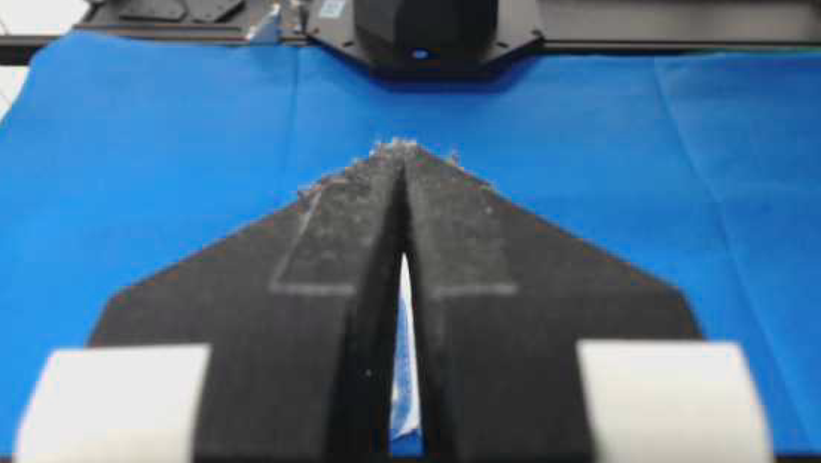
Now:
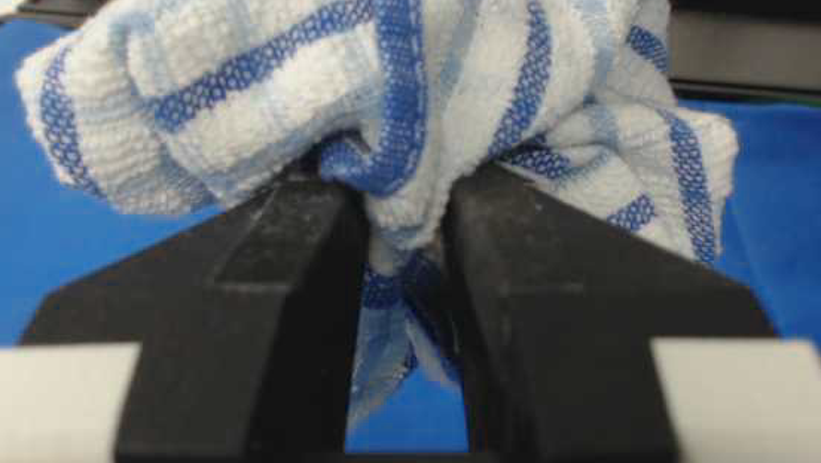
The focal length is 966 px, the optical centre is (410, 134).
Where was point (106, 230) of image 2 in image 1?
[164, 174]
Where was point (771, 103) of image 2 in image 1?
[712, 54]
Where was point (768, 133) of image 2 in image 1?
[709, 74]
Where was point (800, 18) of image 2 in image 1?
out of view
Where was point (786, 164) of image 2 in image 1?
[725, 96]
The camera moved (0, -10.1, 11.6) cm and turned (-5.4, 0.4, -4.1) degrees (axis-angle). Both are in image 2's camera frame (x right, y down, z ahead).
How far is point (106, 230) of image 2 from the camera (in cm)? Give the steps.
In image 1: (164, 174)
Lens distortion: small
Corrected for the turn = (164, 174) rotated by (5.4, -0.4, 4.1) degrees = (157, 65)
Disparity in y = 65 - 230 = -165 px
Pixels from centre = 65 - 134 = -69 px
Depth = (focal length * move down - pixels from centre * move ahead) / disparity = (966 * (-10.1) - (-69) * 11.6) / (-165) = (-9756.6 - (-800.4)) / (-165) = -8956.2 / (-165) = 54.3 cm
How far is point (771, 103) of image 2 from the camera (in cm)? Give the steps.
In image 1: (712, 54)
Lens distortion: small
Corrected for the turn = (712, 54) rotated by (5.4, -0.4, 4.1) degrees = (716, -16)
Disparity in y = -16 - 103 = -119 px
Pixels from centre = -16 - 134 = -150 px
Depth = (focal length * move down - pixels from centre * move ahead) / disparity = (966 * (-10.1) - (-150) * 11.6) / (-119) = (-9756.6 - (-1740)) / (-119) = -8016.6 / (-119) = 67.4 cm
